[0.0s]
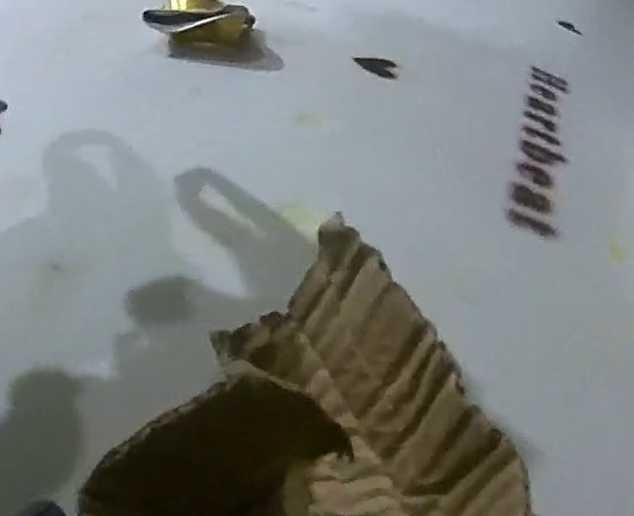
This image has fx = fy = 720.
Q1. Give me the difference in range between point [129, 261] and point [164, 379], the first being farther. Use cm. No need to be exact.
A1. 3 cm

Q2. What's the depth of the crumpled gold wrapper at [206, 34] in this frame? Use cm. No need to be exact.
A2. 37 cm

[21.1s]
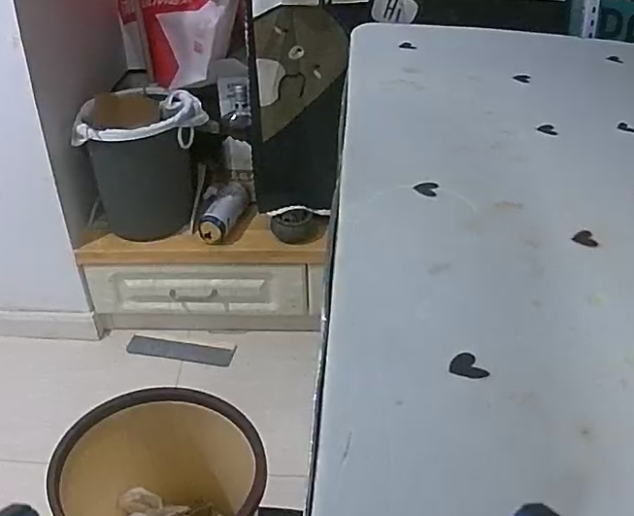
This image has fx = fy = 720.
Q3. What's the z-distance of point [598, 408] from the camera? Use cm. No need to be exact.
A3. 49 cm

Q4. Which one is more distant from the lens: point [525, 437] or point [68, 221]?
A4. Point [68, 221]

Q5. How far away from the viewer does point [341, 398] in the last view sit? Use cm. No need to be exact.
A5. 51 cm

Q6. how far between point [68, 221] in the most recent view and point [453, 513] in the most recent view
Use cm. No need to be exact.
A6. 121 cm

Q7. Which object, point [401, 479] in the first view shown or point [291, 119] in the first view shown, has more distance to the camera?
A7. Point [291, 119] in the first view shown

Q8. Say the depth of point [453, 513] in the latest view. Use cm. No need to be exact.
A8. 43 cm

